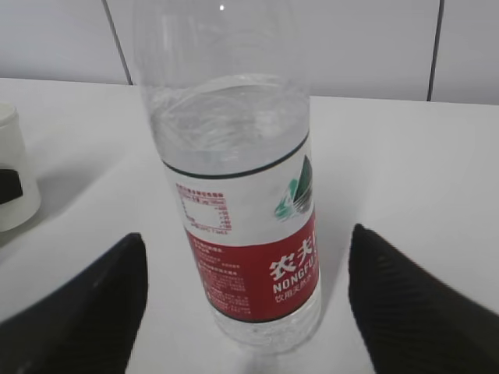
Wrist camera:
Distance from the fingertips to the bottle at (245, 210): 1.0 inches.
